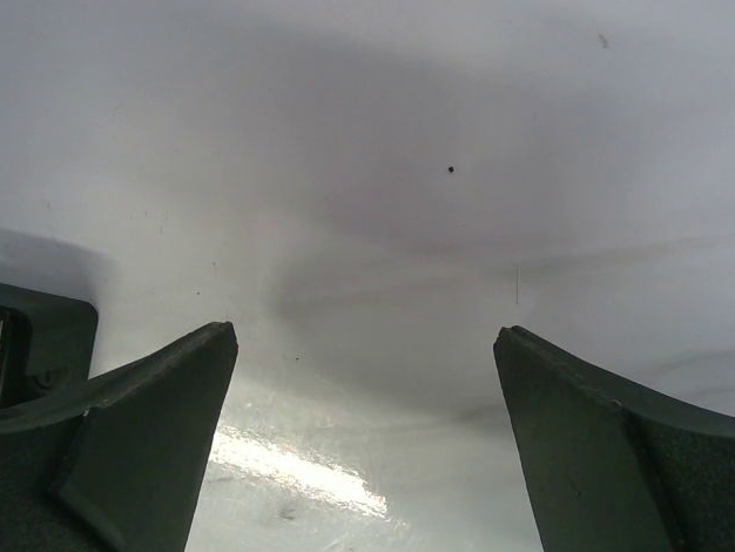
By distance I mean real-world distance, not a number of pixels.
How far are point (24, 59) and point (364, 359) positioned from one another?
0.17 m

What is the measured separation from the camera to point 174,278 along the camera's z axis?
0.17 m

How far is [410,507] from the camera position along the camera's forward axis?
6.70 inches

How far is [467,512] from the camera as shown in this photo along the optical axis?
0.17 metres

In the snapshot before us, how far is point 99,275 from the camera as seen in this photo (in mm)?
176

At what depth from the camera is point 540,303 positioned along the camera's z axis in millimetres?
165

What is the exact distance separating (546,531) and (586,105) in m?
0.14

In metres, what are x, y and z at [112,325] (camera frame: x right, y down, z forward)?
(-0.098, 0.019, 0.176)

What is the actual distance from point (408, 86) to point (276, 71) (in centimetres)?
4.9

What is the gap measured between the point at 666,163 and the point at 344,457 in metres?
0.16

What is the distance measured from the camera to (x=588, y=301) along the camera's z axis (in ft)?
0.54

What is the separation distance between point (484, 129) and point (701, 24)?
8.4cm

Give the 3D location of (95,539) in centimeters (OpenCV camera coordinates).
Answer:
(-4.7, 4.6, 8.0)

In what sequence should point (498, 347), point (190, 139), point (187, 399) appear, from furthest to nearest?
point (190, 139) → point (498, 347) → point (187, 399)

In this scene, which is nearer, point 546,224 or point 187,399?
point 187,399

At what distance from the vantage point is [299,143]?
16.9cm

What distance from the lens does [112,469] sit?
0.276 feet

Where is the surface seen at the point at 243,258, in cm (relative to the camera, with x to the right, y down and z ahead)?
(-4.6, -0.6, 17.1)

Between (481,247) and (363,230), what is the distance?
43 mm

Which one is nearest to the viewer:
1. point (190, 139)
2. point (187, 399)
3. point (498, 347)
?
point (187, 399)

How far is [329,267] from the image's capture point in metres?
0.17

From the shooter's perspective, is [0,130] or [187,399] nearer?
[187,399]
